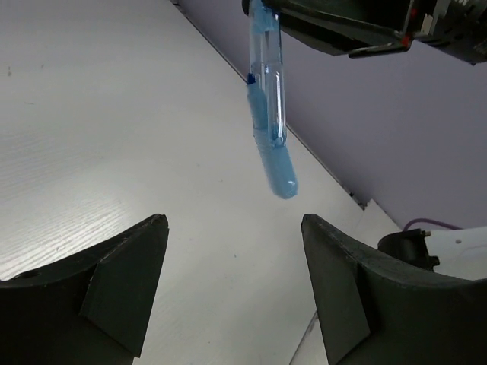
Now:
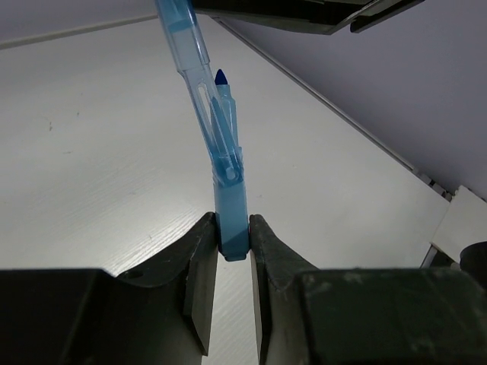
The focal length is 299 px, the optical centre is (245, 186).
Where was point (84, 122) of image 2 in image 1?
[49, 76]
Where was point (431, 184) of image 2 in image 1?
[351, 195]
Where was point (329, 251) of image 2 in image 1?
[277, 236]
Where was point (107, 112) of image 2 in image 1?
[75, 73]
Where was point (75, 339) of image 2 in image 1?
on the gripper
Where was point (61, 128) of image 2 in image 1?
[22, 76]
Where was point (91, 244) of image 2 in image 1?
[58, 200]
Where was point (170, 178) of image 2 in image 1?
[139, 150]
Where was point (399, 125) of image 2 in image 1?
[331, 143]
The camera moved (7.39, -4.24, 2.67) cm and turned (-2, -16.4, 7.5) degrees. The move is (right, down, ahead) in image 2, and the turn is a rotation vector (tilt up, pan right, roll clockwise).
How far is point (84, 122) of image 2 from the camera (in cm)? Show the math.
Same point in image 1: (49, 76)
Lens distortion: small
Corrected for the turn = (49, 76) rotated by (2, 16.4, -7.5) degrees = (142, 98)
Disparity in x = 142 - 84 = 58 px
Pixels from centre = 142 - 245 = -103 px
Depth = (focal length * move right - pixels from centre * move ahead) / disparity = (299 * 7.39 - (-103) * 2.67) / 58 = (2209.61 - (-275.01)) / 58 = 2484.62 / 58 = 42.8 cm
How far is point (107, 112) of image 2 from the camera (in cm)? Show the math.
Same point in image 1: (75, 73)
Lens distortion: small
Corrected for the turn = (75, 73) rotated by (2, 16.4, -7.5) degrees = (161, 90)
Disparity in x = 161 - 107 = 54 px
Pixels from centre = 161 - 245 = -84 px
Depth = (focal length * move right - pixels from centre * move ahead) / disparity = (299 * 7.39 - (-84) * 2.67) / 54 = (2209.61 - (-224.28)) / 54 = 2433.89 / 54 = 45.1 cm
